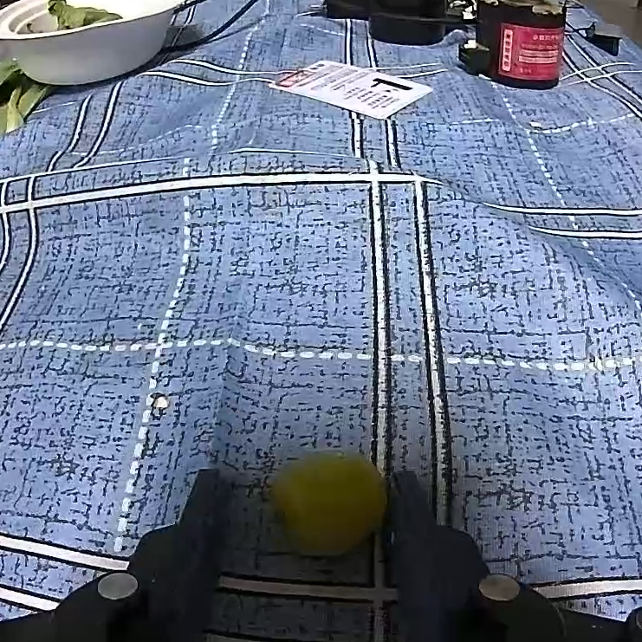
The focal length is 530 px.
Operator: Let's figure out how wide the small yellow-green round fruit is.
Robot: Approx. 1.0 inches.
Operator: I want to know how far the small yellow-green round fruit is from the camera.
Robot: Approx. 4.3 inches.
